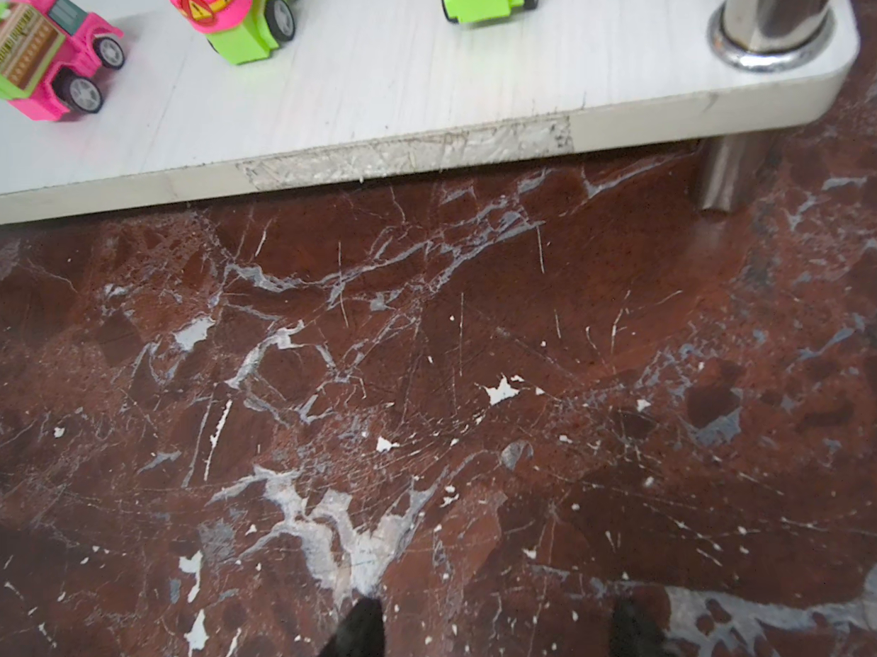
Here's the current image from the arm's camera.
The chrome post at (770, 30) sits 0.15 m from the gripper's fingertips.
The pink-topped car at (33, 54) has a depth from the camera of 0.18 m.
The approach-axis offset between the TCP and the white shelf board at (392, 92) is 0.12 m.
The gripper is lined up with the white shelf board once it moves 0.03 m left and 0.09 m up.
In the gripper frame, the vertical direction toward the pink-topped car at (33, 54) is up.
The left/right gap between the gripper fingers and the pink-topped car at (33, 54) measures 0.17 m left.
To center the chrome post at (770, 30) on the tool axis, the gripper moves 0.07 m right and 0.10 m up.
